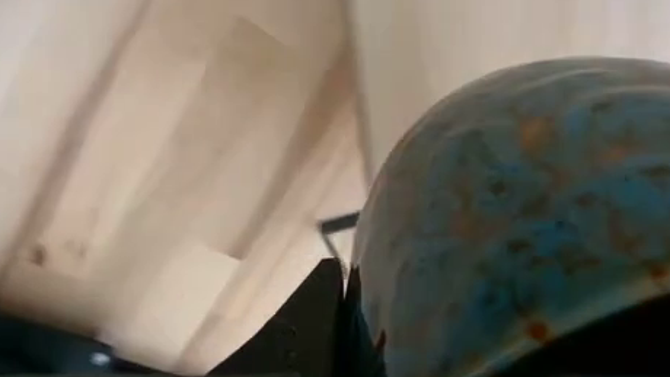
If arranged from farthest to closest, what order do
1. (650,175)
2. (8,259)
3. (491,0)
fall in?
(8,259) → (491,0) → (650,175)

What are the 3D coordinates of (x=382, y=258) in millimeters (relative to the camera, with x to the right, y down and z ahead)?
(8, 13, 86)

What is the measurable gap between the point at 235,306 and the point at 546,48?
28.8cm

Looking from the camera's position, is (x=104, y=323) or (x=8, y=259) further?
(x=104, y=323)

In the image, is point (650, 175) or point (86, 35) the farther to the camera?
point (86, 35)

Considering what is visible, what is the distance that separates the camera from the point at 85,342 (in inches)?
12.95

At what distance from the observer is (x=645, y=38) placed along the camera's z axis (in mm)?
216

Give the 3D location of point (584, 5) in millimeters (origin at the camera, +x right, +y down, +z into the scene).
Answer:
(104, -76, 201)

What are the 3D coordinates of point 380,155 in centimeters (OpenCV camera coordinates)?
(1.9, -1.4, 19.7)

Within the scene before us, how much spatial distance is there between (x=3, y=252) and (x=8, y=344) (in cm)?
6.2

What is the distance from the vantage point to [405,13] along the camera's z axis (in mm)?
178

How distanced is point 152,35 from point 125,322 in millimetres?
213

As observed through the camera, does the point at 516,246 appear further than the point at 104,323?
No

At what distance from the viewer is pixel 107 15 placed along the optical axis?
0.892ft

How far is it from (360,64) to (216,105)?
15.7cm

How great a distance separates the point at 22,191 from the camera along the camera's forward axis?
0.963ft

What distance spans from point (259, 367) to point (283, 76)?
0.277m

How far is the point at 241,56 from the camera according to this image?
304mm

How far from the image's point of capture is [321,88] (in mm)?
328

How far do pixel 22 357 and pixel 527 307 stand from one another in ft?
1.160

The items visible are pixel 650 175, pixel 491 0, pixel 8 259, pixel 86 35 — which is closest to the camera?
pixel 650 175

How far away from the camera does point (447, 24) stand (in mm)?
185

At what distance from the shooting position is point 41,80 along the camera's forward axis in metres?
0.274
